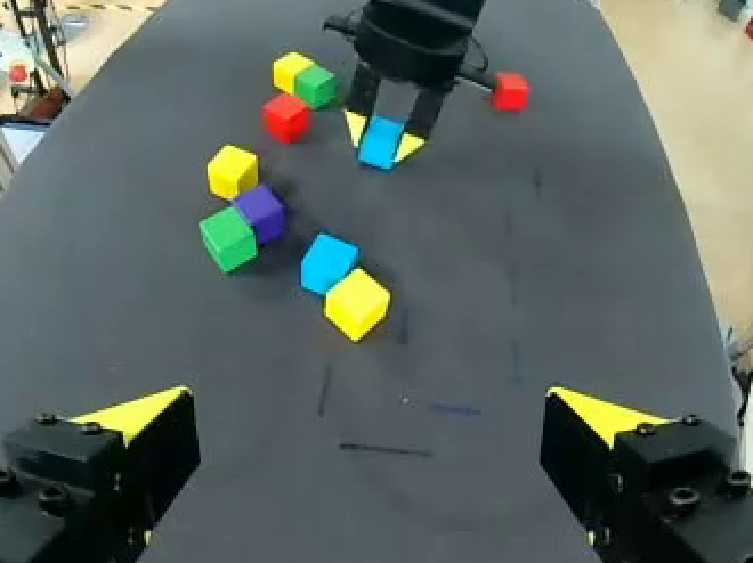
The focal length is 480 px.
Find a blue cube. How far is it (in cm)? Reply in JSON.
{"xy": [329, 260], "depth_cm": 32.4}
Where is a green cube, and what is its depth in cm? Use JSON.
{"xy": [227, 238], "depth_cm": 32.3}
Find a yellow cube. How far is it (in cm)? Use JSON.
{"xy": [359, 299], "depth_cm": 30.8}
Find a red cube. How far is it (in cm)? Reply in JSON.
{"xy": [288, 117], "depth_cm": 41.0}
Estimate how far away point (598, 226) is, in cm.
42.0
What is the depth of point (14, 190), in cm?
35.3
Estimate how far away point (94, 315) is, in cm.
30.1
